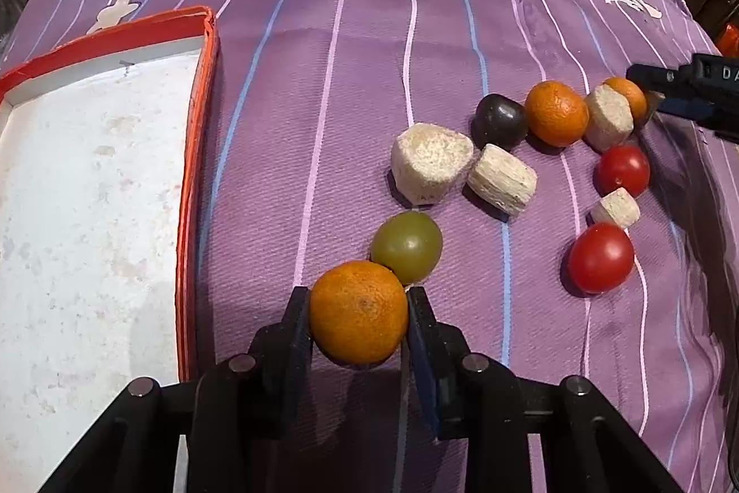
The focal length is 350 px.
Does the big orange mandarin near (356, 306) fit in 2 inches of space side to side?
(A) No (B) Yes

(B)

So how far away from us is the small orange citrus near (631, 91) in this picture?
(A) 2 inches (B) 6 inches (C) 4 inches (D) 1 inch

(B)

